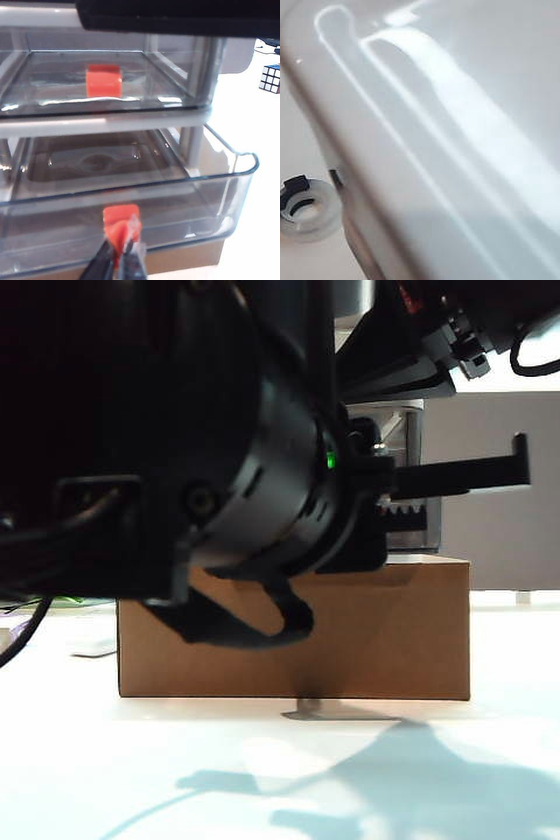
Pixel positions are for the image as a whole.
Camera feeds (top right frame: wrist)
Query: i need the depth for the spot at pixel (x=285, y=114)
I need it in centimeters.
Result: Approx. 50.2 centimeters
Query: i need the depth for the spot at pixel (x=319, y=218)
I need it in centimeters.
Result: Approx. 40.0 centimeters
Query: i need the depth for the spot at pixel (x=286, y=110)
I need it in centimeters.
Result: Approx. 50.6 centimeters
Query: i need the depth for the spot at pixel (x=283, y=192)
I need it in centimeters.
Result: Approx. 41.3 centimeters
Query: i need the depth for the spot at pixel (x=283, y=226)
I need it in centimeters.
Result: Approx. 39.6 centimeters
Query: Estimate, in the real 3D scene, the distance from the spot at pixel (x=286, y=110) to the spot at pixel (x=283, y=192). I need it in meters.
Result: Approx. 0.117 meters
